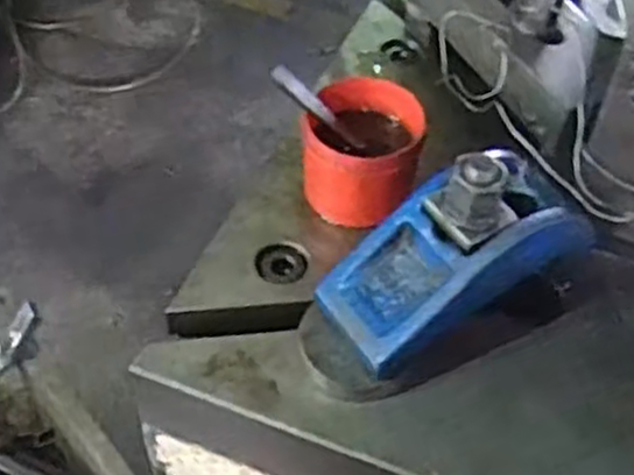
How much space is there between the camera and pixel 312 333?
502mm

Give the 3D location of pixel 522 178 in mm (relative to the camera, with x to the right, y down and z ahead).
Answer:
(127, -36, 525)

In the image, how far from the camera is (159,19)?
82.73 inches

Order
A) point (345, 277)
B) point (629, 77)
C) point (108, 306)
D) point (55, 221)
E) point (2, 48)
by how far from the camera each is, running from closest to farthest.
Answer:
point (629, 77)
point (345, 277)
point (108, 306)
point (55, 221)
point (2, 48)

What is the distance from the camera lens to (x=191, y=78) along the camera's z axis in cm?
199.6

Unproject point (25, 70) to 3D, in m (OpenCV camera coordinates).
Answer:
(-0.665, -0.381, 1.990)

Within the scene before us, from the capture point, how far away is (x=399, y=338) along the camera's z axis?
473mm

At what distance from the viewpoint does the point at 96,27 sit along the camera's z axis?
2.08 m

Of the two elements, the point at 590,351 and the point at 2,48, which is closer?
the point at 590,351

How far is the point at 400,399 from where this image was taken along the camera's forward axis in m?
0.49

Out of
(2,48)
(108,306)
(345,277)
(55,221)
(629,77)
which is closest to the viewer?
(629,77)

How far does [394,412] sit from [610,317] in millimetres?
160

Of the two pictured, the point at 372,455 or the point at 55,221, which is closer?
the point at 372,455

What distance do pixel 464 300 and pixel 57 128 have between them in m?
1.64

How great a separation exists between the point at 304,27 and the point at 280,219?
1514 millimetres

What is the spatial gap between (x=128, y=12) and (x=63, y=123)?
1.193ft

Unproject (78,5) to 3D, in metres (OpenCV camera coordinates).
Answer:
(-0.584, -0.570, 2.134)

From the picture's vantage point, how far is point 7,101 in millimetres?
1927

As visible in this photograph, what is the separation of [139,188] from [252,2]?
2.038 ft

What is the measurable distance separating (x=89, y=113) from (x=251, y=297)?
1.52 meters

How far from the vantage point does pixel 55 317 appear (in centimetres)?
164.9

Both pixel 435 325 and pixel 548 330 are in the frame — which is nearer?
pixel 435 325

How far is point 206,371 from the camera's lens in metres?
0.51
